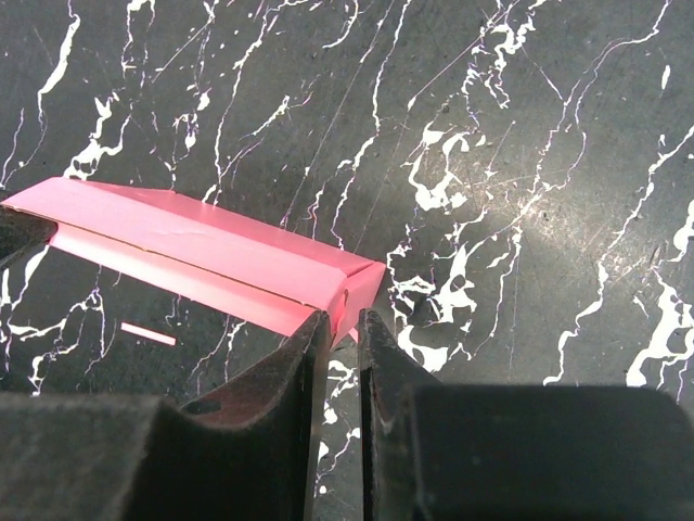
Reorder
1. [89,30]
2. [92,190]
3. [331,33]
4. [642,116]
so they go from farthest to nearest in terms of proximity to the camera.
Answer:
[89,30] > [331,33] > [642,116] > [92,190]

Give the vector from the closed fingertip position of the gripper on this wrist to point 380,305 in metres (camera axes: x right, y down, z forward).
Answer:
(0.019, 0.004, 0.095)

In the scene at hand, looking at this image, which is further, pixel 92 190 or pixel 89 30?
pixel 89 30

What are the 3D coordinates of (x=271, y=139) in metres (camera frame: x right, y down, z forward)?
(-0.039, -0.064, 0.250)

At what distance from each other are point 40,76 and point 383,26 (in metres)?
0.201

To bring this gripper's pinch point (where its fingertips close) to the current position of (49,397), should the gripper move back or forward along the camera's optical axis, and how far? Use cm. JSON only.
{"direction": "back", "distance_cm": 11.5}

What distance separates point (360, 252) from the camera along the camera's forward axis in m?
0.245

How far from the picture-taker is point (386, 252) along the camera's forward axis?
9.51 inches

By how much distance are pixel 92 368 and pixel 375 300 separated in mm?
179

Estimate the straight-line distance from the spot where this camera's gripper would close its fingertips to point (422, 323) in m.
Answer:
0.101

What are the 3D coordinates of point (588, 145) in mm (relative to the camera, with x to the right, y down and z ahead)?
(114, -54, 216)

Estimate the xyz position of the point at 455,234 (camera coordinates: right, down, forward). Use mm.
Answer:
(55, -13, 233)

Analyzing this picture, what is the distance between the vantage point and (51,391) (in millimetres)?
295

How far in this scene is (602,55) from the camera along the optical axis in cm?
21.2

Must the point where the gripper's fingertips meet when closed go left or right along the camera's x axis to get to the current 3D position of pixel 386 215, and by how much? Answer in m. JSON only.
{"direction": "right", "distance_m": 0.022}

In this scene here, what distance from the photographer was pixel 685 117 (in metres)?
0.206

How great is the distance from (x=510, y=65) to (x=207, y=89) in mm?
157

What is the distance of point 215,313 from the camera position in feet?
0.873

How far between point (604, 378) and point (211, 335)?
8.14 inches

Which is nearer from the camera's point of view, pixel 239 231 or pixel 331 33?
pixel 239 231

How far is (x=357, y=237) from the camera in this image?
0.244 meters

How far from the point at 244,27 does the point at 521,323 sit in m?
0.209

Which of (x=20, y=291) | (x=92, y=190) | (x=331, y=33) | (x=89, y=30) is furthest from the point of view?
(x=20, y=291)

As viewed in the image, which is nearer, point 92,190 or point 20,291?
point 92,190

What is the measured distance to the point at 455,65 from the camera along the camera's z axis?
8.93 inches

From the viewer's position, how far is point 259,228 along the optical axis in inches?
8.86

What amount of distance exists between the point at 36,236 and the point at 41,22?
16.8 cm
